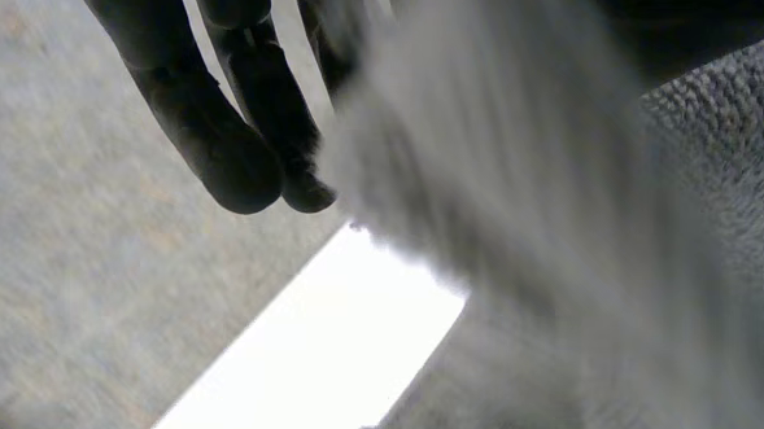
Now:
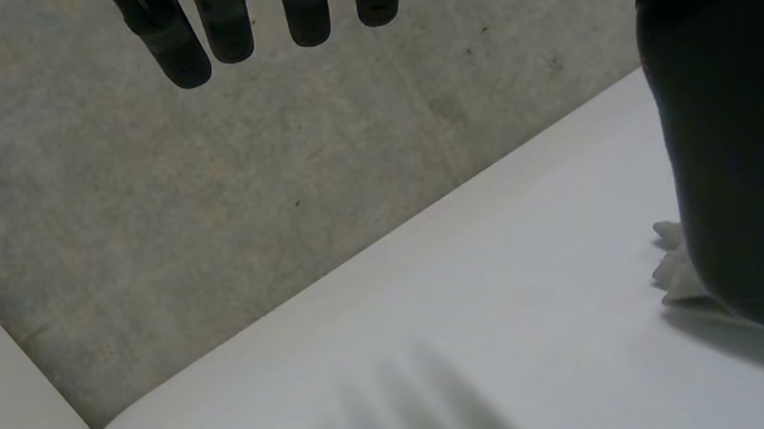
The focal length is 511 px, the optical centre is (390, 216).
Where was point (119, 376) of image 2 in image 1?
[109, 427]
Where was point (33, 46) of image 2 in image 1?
out of view
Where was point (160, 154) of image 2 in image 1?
[96, 187]
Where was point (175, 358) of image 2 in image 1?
[164, 393]
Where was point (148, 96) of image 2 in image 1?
[68, 128]
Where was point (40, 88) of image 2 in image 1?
out of view
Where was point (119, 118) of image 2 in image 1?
[42, 157]
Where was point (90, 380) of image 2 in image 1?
out of view
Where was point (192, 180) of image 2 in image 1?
[138, 206]
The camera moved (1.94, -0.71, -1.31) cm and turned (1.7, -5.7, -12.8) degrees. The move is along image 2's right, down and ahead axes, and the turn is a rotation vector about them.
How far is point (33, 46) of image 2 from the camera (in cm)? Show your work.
Same point in image 1: out of view, so can't triangulate
Depth by eye ≈ 56.5 cm
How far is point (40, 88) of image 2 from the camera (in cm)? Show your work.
Same point in image 1: out of view, so can't triangulate
Depth by eye ≈ 57.1 cm
